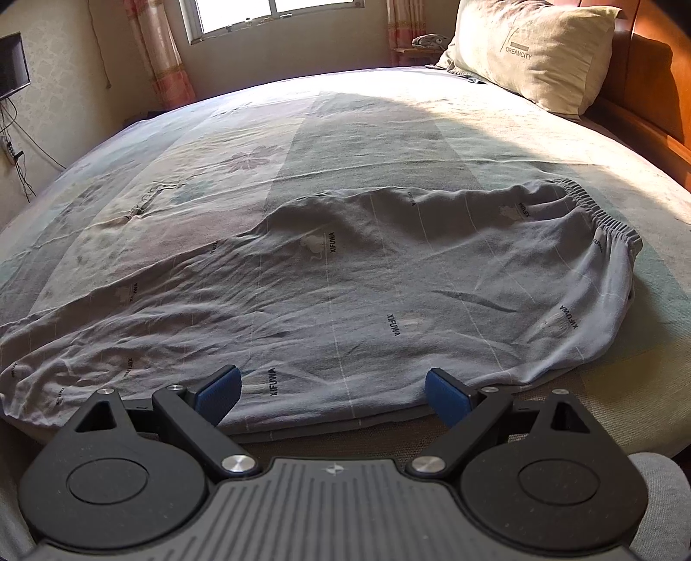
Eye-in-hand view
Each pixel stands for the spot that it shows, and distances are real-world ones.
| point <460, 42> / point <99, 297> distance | 47.5 inches |
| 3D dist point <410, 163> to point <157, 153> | 23.8 inches |
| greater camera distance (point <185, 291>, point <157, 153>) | Point <157, 153> |
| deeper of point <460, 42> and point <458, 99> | Point <460, 42> |
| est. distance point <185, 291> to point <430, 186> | 10.3 inches |
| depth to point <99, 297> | 10.1 inches |
